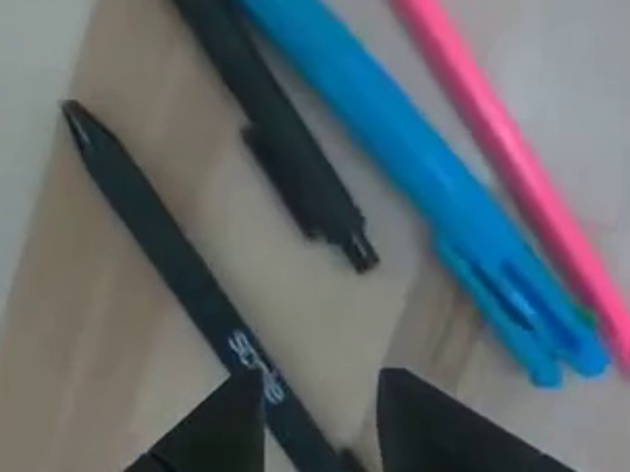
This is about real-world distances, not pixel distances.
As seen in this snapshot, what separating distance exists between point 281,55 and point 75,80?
0.047 m

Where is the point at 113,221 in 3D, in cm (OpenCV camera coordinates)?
(-4.7, -0.3, 15.5)

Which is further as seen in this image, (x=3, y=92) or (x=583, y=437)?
(x=583, y=437)

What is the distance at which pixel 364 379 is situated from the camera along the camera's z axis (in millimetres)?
164

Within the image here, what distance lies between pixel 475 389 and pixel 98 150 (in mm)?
106

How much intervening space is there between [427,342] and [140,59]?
94 mm

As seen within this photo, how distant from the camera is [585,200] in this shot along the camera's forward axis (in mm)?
166

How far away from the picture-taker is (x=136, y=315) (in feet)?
0.515

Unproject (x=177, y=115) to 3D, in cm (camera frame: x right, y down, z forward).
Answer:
(-3.2, -2.7, 15.5)

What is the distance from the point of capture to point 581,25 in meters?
0.163

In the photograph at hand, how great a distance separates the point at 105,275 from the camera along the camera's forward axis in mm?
155

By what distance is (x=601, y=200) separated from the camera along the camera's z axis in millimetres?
167

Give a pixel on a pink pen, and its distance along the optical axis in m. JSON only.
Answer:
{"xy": [495, 129], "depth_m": 0.161}

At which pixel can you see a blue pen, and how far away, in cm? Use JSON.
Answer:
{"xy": [389, 129], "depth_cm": 15.1}

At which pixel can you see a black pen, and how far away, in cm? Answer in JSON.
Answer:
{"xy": [194, 275], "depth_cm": 15.3}

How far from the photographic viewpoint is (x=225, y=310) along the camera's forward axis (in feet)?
0.507

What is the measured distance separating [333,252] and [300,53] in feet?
0.150

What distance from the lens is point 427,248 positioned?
164 millimetres
